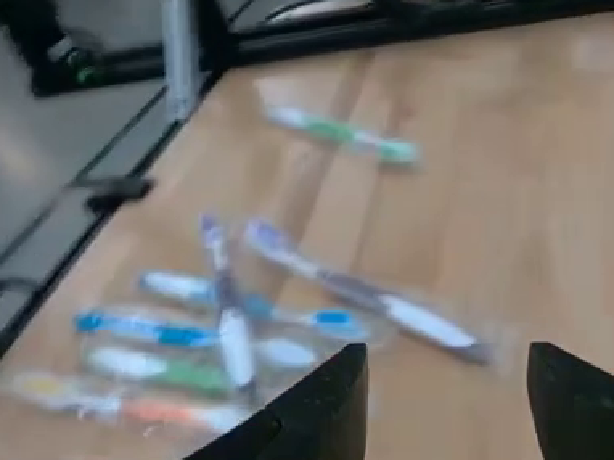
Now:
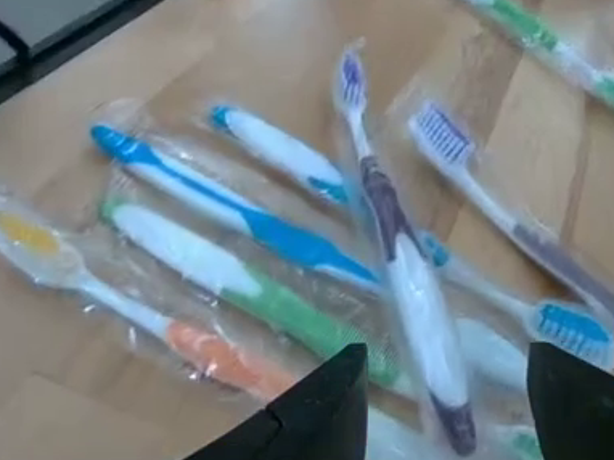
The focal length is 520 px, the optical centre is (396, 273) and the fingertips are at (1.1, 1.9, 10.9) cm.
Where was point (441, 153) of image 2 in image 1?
[269, 247]
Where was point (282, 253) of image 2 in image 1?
[173, 344]
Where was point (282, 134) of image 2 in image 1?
[175, 277]
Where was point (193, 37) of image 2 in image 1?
[125, 239]
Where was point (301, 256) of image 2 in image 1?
[183, 342]
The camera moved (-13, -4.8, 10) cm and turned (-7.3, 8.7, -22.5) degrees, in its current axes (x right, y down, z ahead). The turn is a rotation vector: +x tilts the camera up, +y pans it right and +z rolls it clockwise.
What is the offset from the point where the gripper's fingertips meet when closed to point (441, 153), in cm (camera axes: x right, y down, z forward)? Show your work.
Match in image 1: (269, 247)
Lens distortion: small
With the camera's turn undone = (269, 247) rotated by (7.3, -8.7, 22.5) degrees = (215, 112)
Parallax in x = 215 − 441 = -226 px
Pixels from centre = 215 − 396 = -181 px
Depth = (focal length × move right − pixels from centre × move ahead) ÷ parallax = (520 × (-13) − (-181) × 10) ÷ (-226) = (-6760 − (-1810)) ÷ (-226) = -4950 ÷ (-226) = 21.9 cm
Right of the camera = (x − centre x) × depth ÷ focal length = (441 − 396) × 21.9 ÷ 520 = 1.9 cm
Down from the camera = (y − centre y) × depth ÷ focal length = (153 − 273) × 21.9 ÷ 520 = -5.1 cm
From the fingertips = (right, down, depth) − fingertips = (1.9, -5.1, 21.9) − (1.1, 1.9, 10.9) = (0.8, -7.0, 11.0) cm
If I closed now, would that point be between the fingertips? no
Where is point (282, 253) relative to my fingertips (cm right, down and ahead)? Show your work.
Match in image 1: (173, 344)
Lens distortion: small
With the camera's turn undone = (173, 344) rotated by (7.3, -8.7, 22.5) degrees = (75, 168)
Parallax in x = 75 − 282 = -207 px
Pixels from centre = 75 − 396 = -321 px
Depth = (focal length × move right − pixels from centre × move ahead) ÷ parallax = (520 × (-13) − (-321) × 10) ÷ (-207) = (-6760 − (-3210)) ÷ (-207) = -3550 ÷ (-207) = 17.1 cm
Right of the camera = (x − centre x) × depth ÷ focal length = (282 − 396) × 17.1 ÷ 520 = -3.7 cm
Down from the camera = (y − centre y) × depth ÷ focal length = (253 − 273) × 17.1 ÷ 520 = -0.7 cm
From the fingertips = (right, down, depth) − fingertips = (-3.7, -0.7, 17.1) − (1.1, 1.9, 10.9) = (-4.8, -2.6, 6.2) cm
If I closed now, would that point be between the fingertips? no
